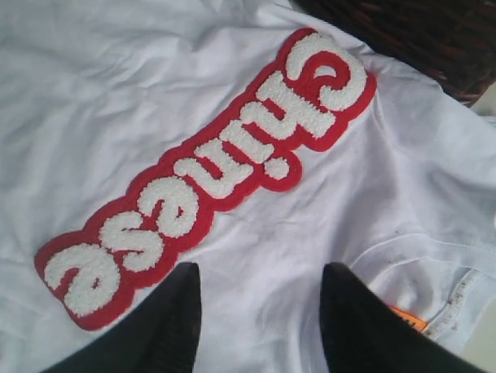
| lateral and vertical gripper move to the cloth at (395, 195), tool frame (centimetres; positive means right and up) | (10.4, -4.5) |
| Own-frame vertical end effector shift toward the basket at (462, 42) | up |
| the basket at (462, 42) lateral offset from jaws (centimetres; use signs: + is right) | 15.8 |
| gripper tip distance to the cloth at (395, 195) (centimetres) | 21.4 |
